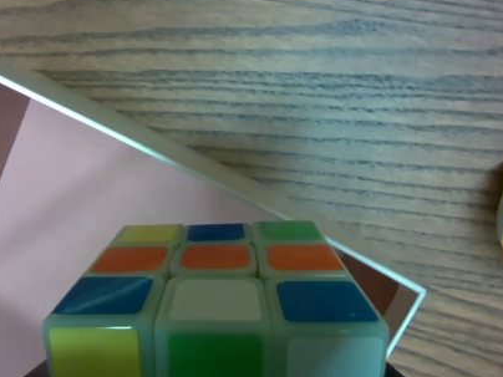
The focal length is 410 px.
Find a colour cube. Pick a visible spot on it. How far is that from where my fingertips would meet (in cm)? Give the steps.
Where the fingertips would meet: at (211, 361), depth ≈ 9.5 cm
Colour cube: at (217, 326), depth ≈ 6.3 cm
Forward = object depth − fingertip depth = 6.3 − 9.5 = -3.2 cm
Right of the fingertips ≈ 0.1 cm
Down from the fingertips ≈ -1.7 cm
Distance = √(forward² + right² + down²) = √((-3.2)² + 0.1² + (-1.7)²) = 3.6 cm
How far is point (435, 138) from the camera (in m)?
0.194
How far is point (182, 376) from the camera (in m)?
0.064
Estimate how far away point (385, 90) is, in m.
0.194
